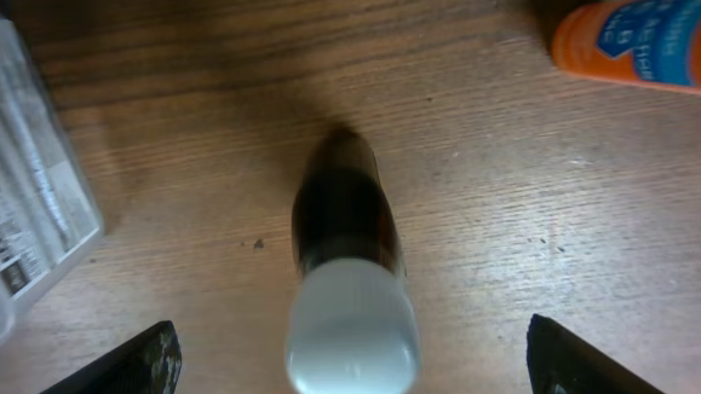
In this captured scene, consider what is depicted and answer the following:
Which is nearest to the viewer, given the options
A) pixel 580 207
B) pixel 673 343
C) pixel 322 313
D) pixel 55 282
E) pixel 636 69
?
pixel 322 313

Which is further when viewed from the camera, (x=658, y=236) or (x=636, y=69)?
(x=658, y=236)

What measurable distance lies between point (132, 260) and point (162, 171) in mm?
54

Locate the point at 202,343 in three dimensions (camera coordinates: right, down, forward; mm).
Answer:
(-84, 83, 218)

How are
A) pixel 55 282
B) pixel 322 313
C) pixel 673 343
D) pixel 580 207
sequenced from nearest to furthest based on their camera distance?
1. pixel 322 313
2. pixel 55 282
3. pixel 580 207
4. pixel 673 343

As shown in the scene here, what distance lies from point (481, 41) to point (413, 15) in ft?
0.099

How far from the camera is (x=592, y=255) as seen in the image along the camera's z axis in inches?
7.91

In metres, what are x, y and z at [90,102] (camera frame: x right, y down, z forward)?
(-0.114, -0.042, 0.168)

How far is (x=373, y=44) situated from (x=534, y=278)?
0.142 metres

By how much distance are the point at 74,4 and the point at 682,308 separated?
326 mm

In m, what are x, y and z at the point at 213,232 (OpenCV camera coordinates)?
(-0.068, 0.018, 0.192)

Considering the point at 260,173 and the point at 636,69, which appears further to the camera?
the point at 260,173

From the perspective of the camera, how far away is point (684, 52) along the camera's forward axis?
0.102 meters

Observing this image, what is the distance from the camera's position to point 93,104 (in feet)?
0.551

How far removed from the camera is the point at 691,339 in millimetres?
222

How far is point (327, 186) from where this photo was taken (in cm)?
12.1

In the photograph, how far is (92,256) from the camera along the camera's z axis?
0.645ft

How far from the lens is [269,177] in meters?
0.182

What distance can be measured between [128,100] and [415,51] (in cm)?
12.5

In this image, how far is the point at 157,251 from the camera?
0.643ft

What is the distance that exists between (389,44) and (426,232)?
89 mm

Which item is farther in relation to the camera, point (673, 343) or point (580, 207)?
point (673, 343)

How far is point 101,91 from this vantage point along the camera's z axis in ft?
0.545
